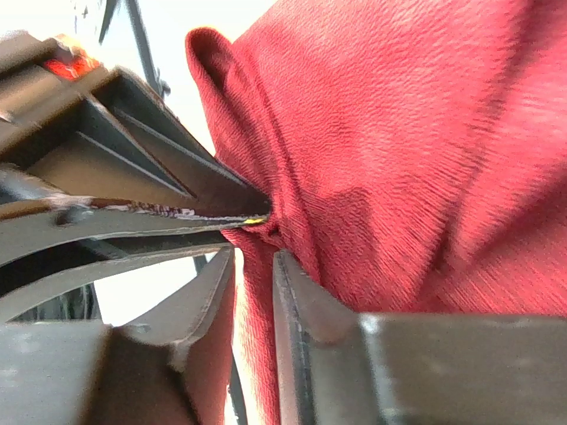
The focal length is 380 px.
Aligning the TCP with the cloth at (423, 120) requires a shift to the right.
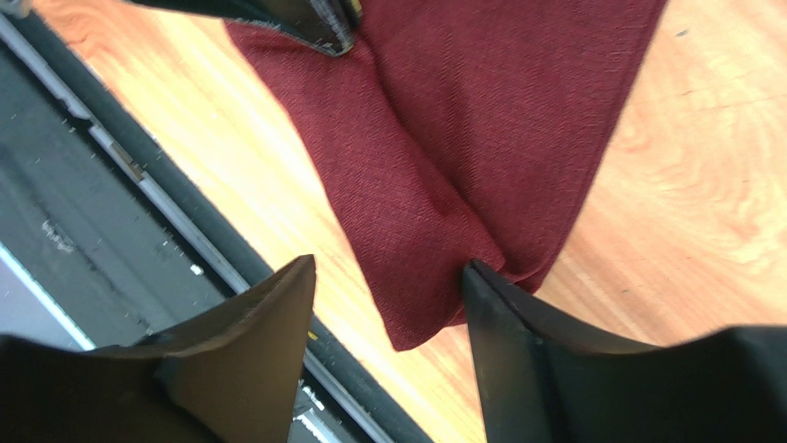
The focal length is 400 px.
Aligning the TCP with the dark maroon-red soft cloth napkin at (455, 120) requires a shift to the right.
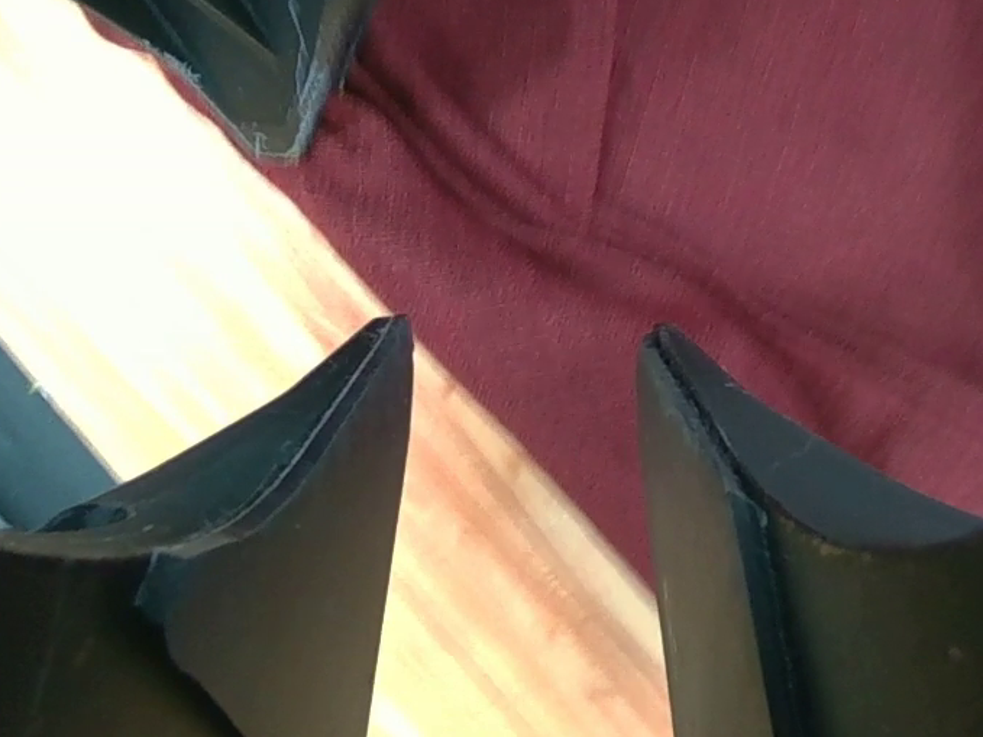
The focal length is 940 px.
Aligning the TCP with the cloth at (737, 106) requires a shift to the right.
